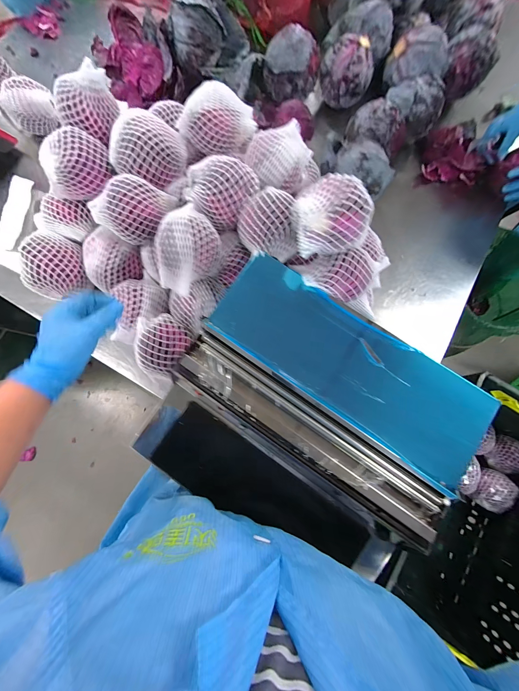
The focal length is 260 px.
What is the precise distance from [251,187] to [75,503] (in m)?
1.500

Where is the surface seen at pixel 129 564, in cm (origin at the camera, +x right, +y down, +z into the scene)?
(-10.7, 18.1, 21.5)

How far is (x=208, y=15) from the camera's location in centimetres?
69.0

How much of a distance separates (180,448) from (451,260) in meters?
0.814

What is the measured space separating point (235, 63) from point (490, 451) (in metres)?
1.426

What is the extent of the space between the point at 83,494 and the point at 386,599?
4.605ft

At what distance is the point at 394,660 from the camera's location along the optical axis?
22.1 centimetres

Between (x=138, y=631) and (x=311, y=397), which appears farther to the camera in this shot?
(x=311, y=397)

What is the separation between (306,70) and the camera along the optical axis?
0.682 metres

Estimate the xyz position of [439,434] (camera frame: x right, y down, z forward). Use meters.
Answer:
(0.295, 0.145, 0.427)

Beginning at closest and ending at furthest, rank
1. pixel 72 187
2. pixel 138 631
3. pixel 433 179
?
pixel 138 631 < pixel 72 187 < pixel 433 179

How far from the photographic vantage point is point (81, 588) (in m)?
0.189

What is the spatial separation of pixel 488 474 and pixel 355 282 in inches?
31.31

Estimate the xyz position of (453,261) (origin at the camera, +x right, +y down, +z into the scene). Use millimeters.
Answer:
(517, -225, 695)

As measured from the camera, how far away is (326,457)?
0.417 m

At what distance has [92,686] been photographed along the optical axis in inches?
5.50

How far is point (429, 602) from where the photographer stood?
30.31 inches

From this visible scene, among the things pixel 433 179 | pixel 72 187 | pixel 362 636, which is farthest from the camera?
pixel 433 179

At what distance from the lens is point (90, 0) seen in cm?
88.6

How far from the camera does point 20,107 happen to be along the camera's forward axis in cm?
67.0

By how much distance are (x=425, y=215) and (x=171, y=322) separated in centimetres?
73.9

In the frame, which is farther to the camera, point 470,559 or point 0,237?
point 470,559

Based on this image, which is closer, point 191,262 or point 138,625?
point 138,625
